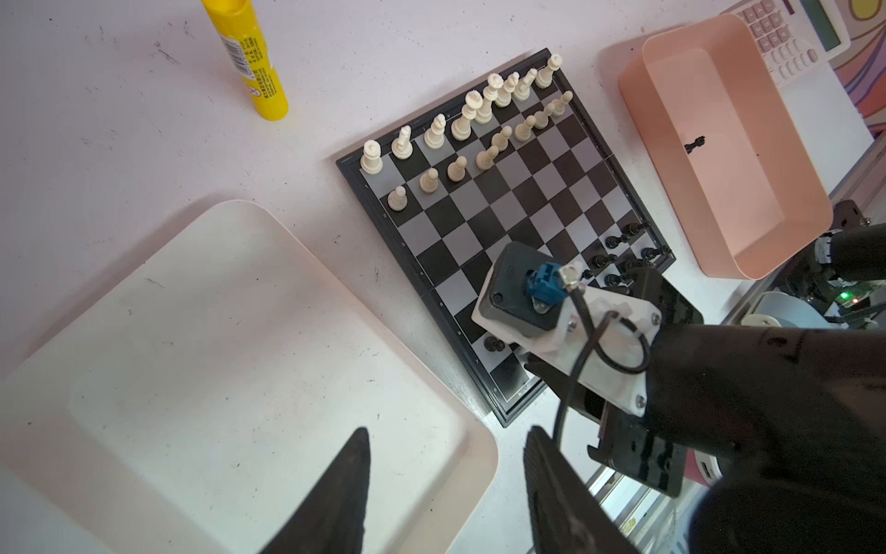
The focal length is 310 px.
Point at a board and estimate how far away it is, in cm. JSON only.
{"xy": [555, 197], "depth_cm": 30.1}
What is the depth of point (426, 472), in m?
0.255
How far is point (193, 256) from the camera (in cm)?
22.1
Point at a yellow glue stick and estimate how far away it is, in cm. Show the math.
Position in the image: (254, 52)
Edges: (233, 63), (266, 47)
Size in the image = √((266 − 233)² + (63 − 47)²) = 37 px
Real size ≈ 2.4 cm
Depth = focal length × real size / size in the image = 310 × 2.4 / 37 = 20.1 cm
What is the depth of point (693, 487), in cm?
31.6
